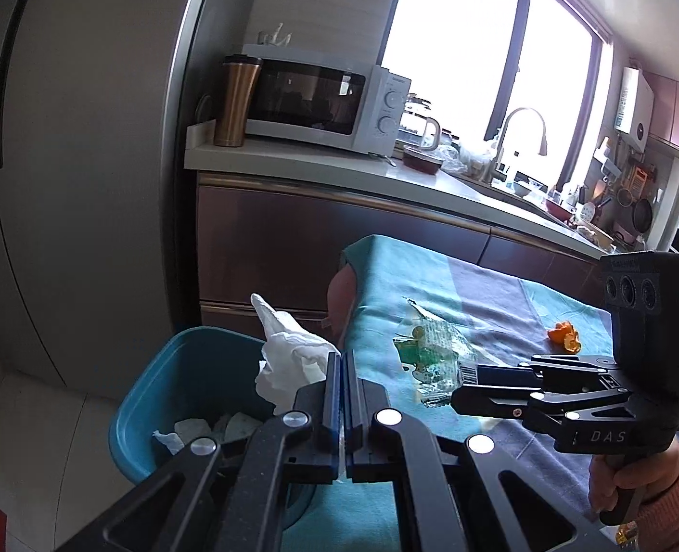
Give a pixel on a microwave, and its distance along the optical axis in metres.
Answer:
(322, 101), 0.649 metres

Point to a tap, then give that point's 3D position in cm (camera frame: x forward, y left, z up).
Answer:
[544, 145], at (88.4, -81.0, 52.5)

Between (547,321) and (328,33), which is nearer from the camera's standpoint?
(547,321)

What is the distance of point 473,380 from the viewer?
0.162m

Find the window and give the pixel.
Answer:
(451, 54)

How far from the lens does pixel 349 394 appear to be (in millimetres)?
92

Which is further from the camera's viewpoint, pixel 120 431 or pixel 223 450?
pixel 120 431

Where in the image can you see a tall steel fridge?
[85, 175]

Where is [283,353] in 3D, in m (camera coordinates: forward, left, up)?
(0.133, 0.026, -0.036)

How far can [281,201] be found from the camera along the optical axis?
0.585 metres

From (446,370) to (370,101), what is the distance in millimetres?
675

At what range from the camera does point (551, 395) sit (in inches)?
4.74

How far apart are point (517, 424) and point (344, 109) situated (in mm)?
727

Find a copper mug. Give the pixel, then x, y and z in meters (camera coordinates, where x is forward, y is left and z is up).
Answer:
(235, 101), at (0.504, 0.211, 0.358)

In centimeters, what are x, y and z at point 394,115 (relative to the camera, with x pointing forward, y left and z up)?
(71.3, -14.8, 43.6)

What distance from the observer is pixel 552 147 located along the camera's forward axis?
1333 millimetres

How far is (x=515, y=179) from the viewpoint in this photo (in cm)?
132.0

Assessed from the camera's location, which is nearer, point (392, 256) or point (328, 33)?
point (392, 256)

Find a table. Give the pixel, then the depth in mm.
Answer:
[490, 298], 426 mm

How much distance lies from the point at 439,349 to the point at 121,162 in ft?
1.800

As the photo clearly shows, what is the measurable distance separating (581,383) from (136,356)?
0.859m

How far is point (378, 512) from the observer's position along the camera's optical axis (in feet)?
0.476

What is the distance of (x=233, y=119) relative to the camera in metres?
0.526
